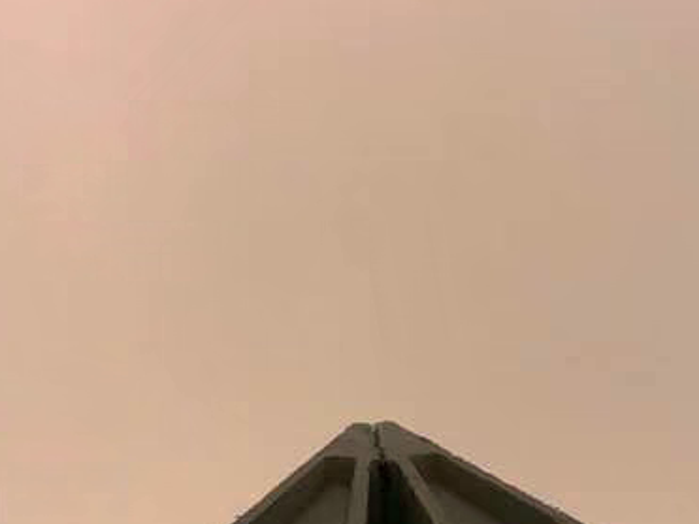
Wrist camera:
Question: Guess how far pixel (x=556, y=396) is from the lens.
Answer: ~60.4 centimeters

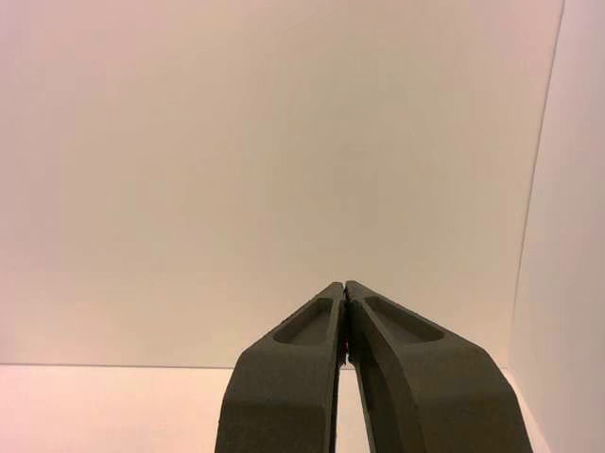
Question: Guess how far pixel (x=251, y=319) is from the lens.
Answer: ~54.8 centimeters

